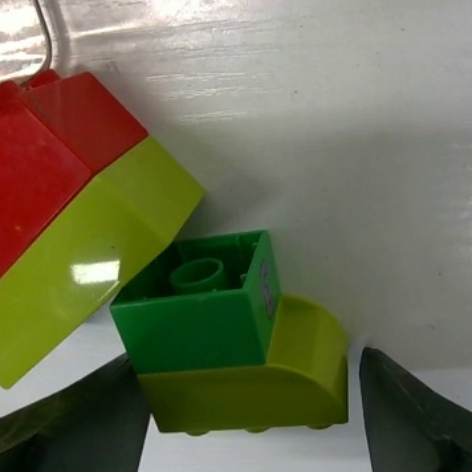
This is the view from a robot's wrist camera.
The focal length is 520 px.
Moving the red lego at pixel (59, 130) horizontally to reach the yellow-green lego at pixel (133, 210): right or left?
right
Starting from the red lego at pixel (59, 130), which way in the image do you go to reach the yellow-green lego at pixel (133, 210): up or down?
down
